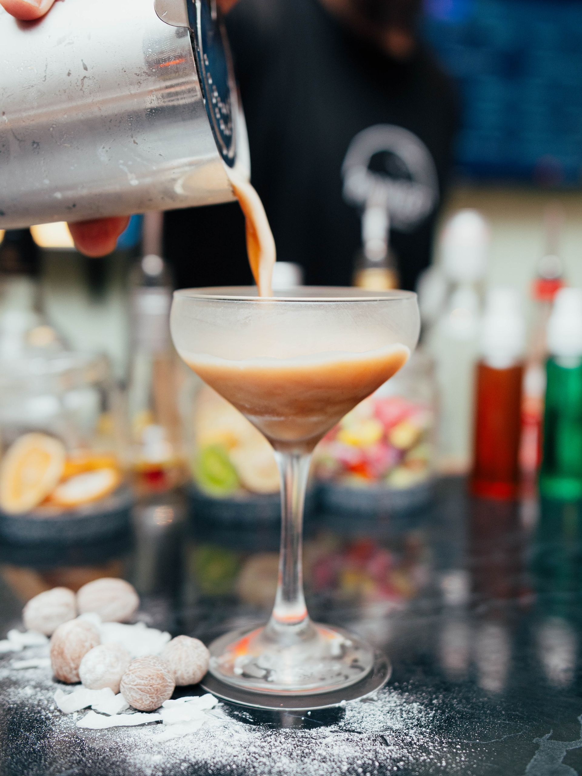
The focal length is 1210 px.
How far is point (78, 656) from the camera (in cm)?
51.8
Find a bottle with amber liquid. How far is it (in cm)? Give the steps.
Position in the image: (153, 382)
Opposite edges: (146, 242), (157, 491)
Span in the image = √((157 − 146)² + (491 − 242)²) = 249 px
Actual span ≈ 15.8 cm
Depth = focal length × actual span ÷ span in the image = 1210 × 15.8 ÷ 249 = 76.8 cm
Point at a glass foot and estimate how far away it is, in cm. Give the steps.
Position in the image: (290, 660)
Opposite edges: (211, 660), (372, 660)
Span in the image = 372 − 211 = 161 px
Actual span ≈ 7.1 cm
Depth = focal length × actual span ÷ span in the image = 1210 × 7.1 ÷ 161 = 53.4 cm
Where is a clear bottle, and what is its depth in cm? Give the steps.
Position in the image: (538, 350)
Opposite edges: (524, 494), (553, 208)
Span in the image = √((553 − 524)² + (494 − 208)²) = 287 px
Actual span ≈ 20.8 cm
Depth = focal length × actual span ÷ span in the image = 1210 × 20.8 ÷ 287 = 87.7 cm
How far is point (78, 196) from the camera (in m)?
0.535
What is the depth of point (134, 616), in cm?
57.5
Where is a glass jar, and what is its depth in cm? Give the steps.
Position in the image: (383, 446)
Opposite edges: (340, 510), (431, 361)
Span in the image = √((431 − 340)² + (510 − 361)²) = 175 px
Actual span ≈ 10.5 cm
Depth = focal length × actual span ÷ span in the image = 1210 × 10.5 ÷ 175 = 72.6 cm
